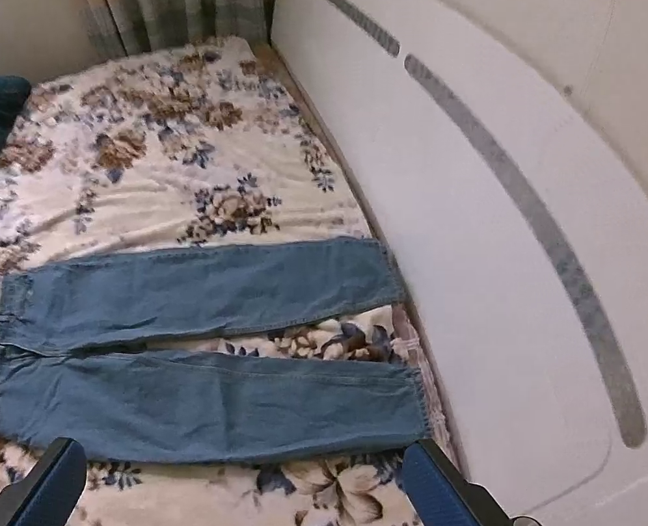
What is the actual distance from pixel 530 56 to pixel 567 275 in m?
0.304

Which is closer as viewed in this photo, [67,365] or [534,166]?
[534,166]

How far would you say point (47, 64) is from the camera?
1.306m

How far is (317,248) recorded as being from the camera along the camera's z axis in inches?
31.40

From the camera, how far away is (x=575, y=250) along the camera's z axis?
1.382 feet

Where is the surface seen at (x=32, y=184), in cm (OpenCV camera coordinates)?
(-77.5, -25.2, 87.5)

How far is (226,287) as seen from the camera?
2.385 ft

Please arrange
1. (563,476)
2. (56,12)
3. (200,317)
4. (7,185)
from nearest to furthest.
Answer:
(563,476), (200,317), (7,185), (56,12)

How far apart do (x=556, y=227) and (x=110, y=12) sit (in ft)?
5.316

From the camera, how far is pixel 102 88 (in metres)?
1.129

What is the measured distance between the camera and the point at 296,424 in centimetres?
58.4

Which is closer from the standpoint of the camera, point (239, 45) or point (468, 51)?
point (468, 51)

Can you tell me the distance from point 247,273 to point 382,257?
0.270 meters

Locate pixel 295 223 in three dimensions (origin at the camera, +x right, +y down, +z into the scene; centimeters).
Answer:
(-5.7, -8.1, 83.6)

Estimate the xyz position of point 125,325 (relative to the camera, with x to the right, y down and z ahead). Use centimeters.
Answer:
(-35.8, 10.7, 65.7)

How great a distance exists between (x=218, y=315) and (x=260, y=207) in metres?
0.276

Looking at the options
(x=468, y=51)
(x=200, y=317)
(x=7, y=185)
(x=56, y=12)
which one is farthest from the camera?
(x=56, y=12)

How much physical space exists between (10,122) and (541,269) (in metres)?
1.524

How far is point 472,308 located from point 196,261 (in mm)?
517

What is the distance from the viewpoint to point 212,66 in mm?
1215

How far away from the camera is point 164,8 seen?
4.209ft

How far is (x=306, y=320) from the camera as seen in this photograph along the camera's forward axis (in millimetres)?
698

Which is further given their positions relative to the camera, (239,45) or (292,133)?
(239,45)
